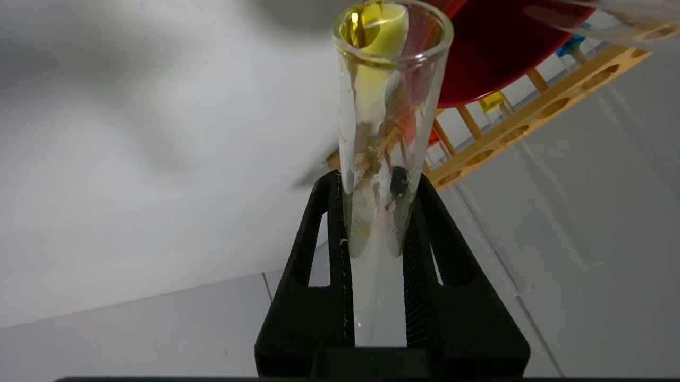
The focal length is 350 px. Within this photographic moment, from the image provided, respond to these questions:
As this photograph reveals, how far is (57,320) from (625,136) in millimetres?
743

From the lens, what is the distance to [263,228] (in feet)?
1.613

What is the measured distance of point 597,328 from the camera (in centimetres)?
38.6

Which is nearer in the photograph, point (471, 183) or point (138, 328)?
point (471, 183)

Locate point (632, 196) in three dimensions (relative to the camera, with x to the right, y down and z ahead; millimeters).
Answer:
(307, 1, 363)

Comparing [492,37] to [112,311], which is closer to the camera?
[492,37]

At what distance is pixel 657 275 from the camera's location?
1.155 feet

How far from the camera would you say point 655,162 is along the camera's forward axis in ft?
1.150

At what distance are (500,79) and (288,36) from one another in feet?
0.399

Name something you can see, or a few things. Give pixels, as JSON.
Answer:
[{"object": "test tube", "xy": [390, 133]}]

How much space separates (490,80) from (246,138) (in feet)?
0.616

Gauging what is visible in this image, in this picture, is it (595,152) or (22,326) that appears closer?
(595,152)

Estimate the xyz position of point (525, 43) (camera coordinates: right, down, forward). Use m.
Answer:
(0.083, -0.069, 0.156)

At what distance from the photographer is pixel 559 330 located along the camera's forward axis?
41.2 cm

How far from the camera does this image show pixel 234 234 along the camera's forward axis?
46.7 cm

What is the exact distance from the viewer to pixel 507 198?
0.450 metres

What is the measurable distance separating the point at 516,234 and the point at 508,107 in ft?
0.750

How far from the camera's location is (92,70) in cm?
17.2
